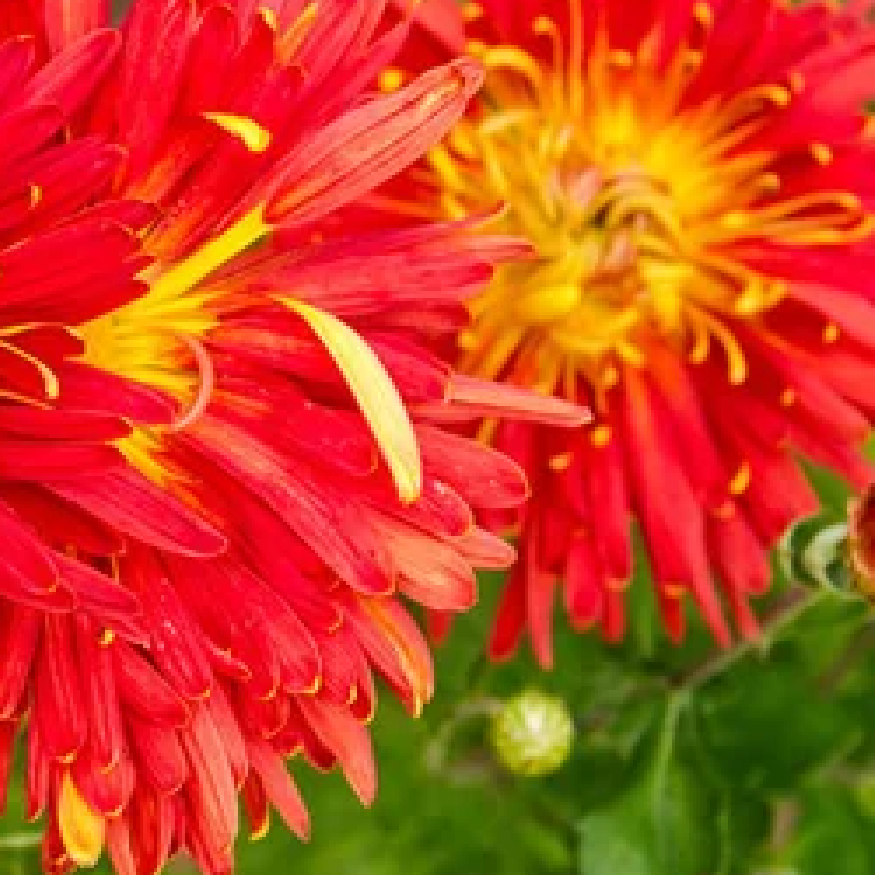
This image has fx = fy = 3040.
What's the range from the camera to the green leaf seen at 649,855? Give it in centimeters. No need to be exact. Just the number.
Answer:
29
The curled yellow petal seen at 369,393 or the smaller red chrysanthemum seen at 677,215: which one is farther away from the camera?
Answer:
smaller red chrysanthemum
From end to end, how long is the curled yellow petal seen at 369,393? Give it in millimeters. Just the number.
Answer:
17
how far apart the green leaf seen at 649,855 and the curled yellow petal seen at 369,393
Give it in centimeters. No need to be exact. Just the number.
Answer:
8
